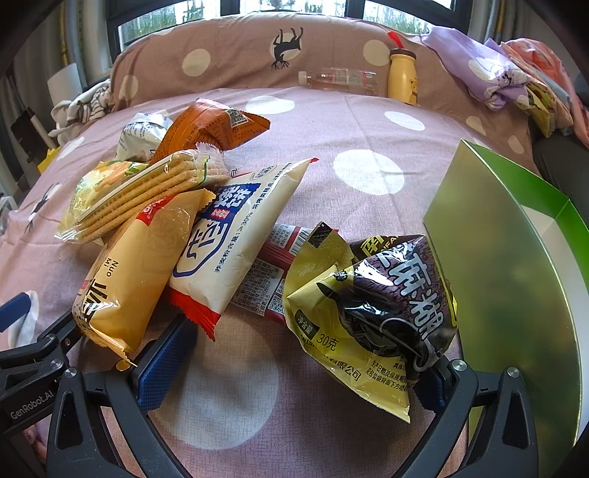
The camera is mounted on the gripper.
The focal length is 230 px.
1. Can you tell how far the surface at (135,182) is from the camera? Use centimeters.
~8.7 centimetres
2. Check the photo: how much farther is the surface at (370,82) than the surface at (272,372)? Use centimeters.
~26.6 centimetres
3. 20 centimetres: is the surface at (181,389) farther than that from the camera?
no
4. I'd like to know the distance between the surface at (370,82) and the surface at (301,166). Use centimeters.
~43.3 centimetres
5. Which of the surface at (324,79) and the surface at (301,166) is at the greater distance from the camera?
the surface at (324,79)
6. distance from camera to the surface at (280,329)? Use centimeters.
~10.2 centimetres
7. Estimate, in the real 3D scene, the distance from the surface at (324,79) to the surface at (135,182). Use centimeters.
~43.8 centimetres
